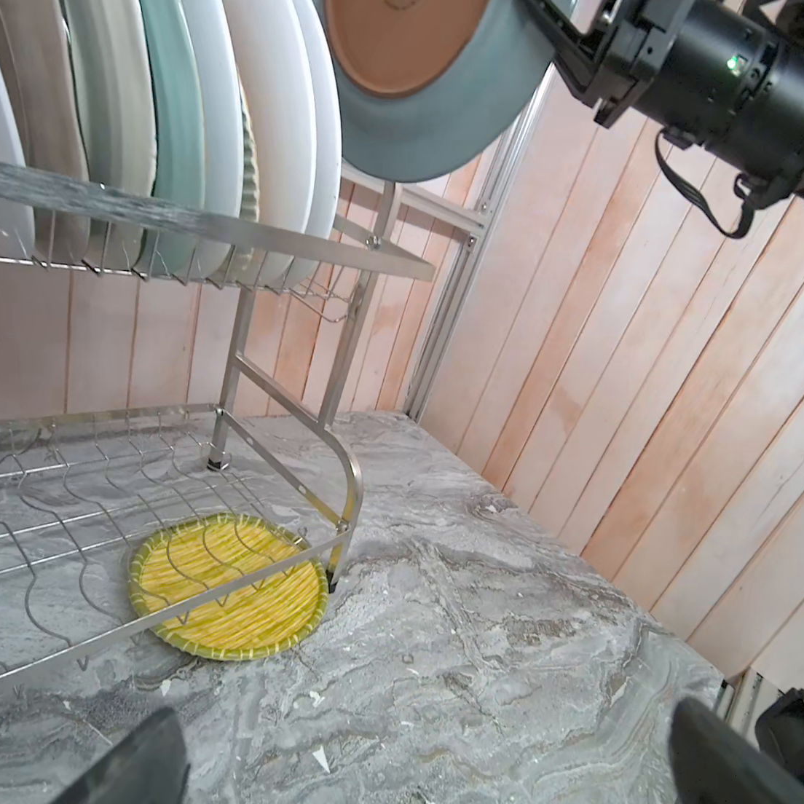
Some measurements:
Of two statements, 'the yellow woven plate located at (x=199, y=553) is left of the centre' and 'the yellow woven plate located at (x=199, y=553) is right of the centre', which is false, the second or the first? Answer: The second
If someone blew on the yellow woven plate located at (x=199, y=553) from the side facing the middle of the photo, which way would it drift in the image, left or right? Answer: Left
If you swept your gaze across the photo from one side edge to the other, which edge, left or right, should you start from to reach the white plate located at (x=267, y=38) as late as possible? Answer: Right
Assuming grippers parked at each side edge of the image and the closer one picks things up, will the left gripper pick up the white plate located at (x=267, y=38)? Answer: Yes
